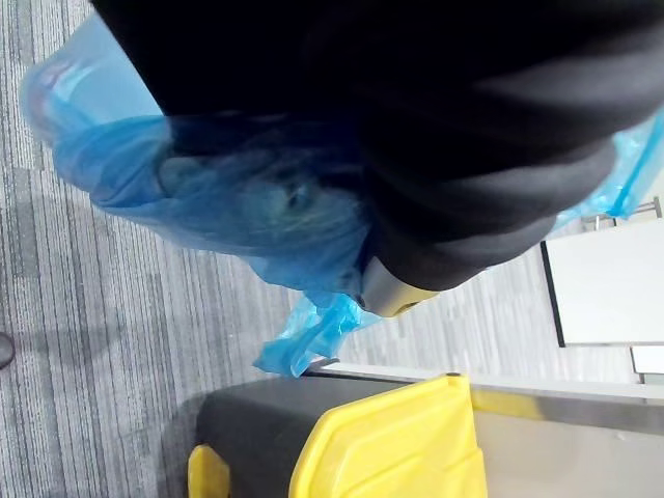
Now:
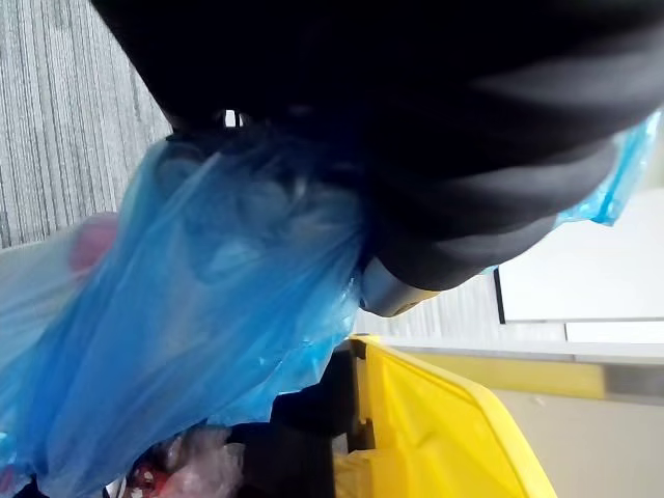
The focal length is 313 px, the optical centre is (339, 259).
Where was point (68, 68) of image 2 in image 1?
hidden
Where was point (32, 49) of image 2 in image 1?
hidden
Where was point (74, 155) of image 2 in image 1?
hidden
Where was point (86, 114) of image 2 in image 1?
hidden
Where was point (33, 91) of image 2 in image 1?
hidden
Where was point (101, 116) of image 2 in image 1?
hidden
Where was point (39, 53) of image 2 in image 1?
hidden
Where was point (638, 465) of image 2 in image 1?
out of view
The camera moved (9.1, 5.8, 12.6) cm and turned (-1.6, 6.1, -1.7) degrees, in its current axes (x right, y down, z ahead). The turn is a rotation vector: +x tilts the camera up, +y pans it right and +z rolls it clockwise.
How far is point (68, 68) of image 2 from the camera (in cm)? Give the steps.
Match in image 1: hidden, so can't triangulate
Depth by eye: about 51.2 cm
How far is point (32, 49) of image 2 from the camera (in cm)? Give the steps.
Match in image 1: hidden, so can't triangulate
Depth by eye: about 47.6 cm
